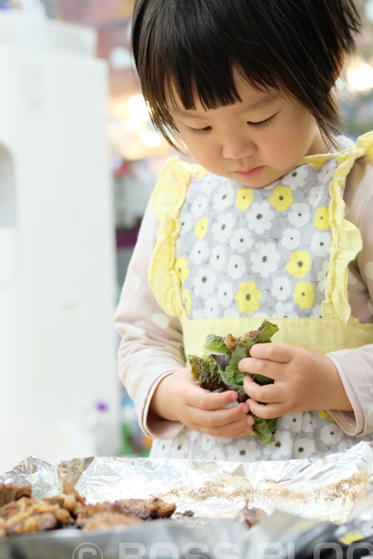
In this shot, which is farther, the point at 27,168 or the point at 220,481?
the point at 27,168

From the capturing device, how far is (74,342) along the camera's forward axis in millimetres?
1884

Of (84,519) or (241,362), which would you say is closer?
(84,519)

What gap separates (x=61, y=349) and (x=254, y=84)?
4.35ft

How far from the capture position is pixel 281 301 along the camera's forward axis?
0.77 metres

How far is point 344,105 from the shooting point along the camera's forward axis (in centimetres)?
160

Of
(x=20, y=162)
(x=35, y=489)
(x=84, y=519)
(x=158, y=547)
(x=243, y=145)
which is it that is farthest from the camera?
(x=20, y=162)

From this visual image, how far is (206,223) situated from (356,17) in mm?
305

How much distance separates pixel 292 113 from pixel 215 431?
13.9 inches

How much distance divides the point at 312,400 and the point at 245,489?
0.13 meters

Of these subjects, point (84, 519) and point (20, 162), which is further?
point (20, 162)

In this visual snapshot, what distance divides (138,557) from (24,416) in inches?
56.7

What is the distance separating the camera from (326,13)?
2.22ft

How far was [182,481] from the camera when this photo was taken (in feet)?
1.98

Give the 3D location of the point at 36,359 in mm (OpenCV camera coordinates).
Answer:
(-410, 217, 1758)

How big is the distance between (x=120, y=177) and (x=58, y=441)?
947 mm

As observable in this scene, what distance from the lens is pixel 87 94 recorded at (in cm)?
190

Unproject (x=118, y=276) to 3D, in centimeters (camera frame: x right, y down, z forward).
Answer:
(-24, -1, 230)

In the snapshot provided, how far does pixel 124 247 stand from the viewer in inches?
87.3

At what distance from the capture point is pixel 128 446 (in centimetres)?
218

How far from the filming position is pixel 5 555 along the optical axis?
0.38m

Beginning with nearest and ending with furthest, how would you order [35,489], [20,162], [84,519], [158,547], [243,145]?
[158,547] < [84,519] < [35,489] < [243,145] < [20,162]

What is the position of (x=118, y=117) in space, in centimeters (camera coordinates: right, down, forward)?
(-25, -59, 235)
